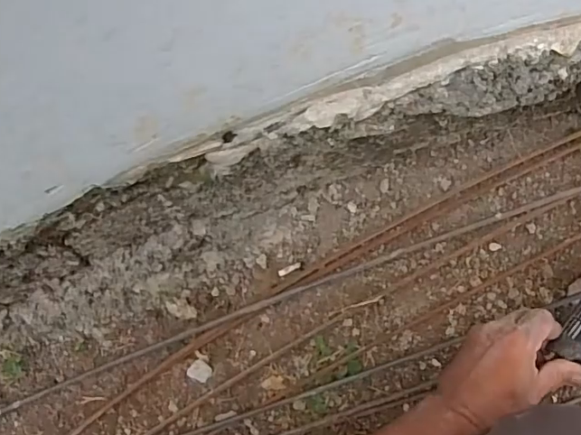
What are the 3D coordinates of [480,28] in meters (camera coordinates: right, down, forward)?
(0.148, -0.160, 0.424)

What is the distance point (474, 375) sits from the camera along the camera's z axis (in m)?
0.404

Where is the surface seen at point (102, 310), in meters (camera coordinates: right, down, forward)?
(-0.259, 0.115, 0.720)

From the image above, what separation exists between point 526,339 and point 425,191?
297 mm

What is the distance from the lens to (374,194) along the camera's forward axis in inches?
26.83

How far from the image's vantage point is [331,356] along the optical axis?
25.78 inches

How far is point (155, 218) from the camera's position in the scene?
2.054ft

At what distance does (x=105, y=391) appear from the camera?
2.340 feet

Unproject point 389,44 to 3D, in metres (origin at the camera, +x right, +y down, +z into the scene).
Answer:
(0.071, -0.136, 0.417)

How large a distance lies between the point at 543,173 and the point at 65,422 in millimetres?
733

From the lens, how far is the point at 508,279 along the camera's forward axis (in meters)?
0.628

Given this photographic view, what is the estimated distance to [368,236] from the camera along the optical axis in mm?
667

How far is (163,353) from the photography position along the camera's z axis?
2.306 ft

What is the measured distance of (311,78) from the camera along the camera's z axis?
1.448 feet
